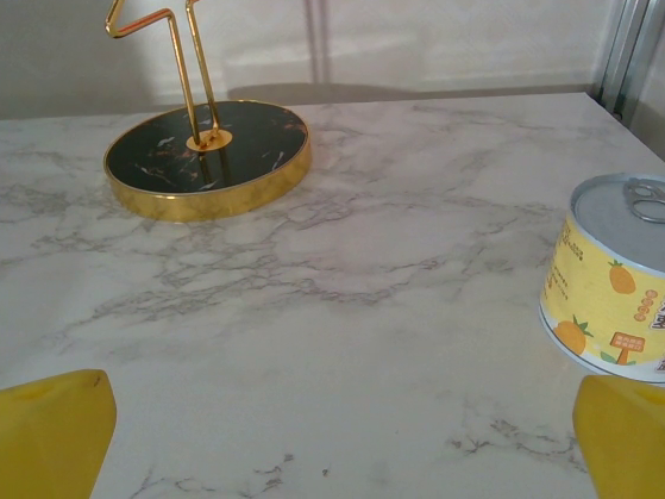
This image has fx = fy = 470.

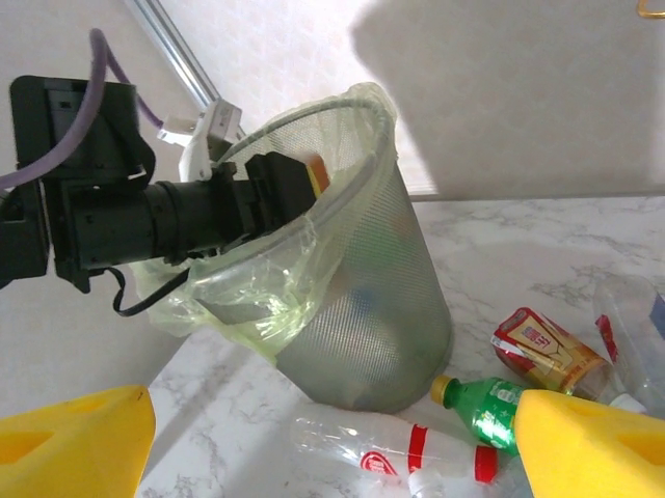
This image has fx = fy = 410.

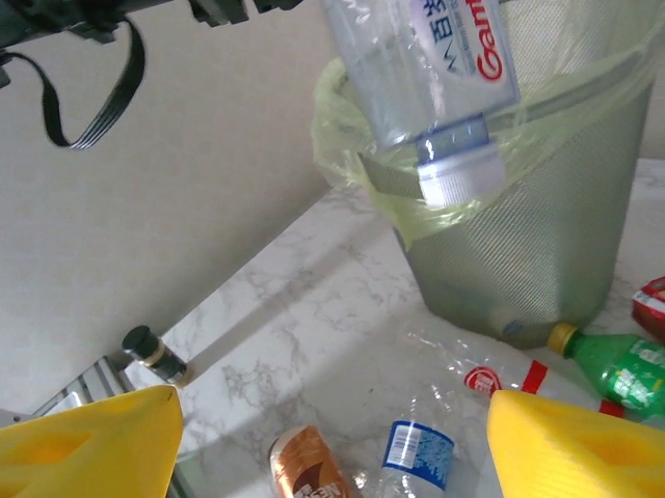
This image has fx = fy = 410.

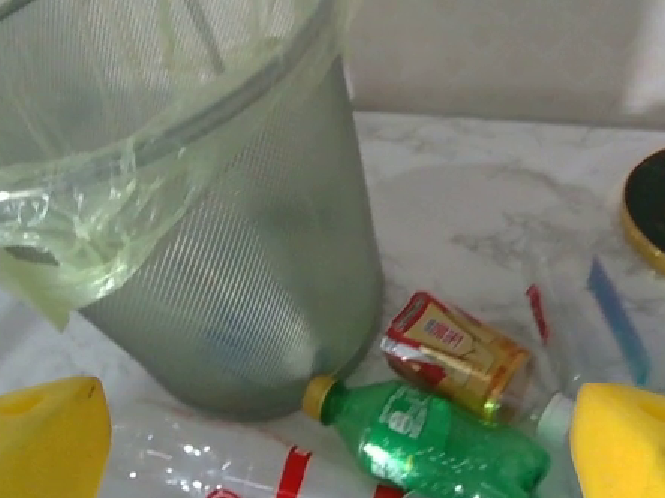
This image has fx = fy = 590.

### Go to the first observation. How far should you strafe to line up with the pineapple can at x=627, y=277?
0.109m to the right, roughly.

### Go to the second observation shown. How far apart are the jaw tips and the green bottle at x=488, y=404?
About 0.317m from the green bottle at x=488, y=404.

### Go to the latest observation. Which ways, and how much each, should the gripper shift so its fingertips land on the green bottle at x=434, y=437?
To get to the green bottle at x=434, y=437: 0.056m to the right, 0.213m down and 0.188m forward.

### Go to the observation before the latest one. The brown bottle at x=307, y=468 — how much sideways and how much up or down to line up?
You'd go 0.025m to the left and 0.254m down.

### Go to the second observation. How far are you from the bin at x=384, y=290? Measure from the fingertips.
About 0.249m from the bin at x=384, y=290.

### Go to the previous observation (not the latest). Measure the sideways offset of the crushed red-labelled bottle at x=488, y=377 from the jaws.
Estimate: 0.141m to the right.

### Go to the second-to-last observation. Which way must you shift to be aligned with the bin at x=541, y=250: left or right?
Right, judging by the image.

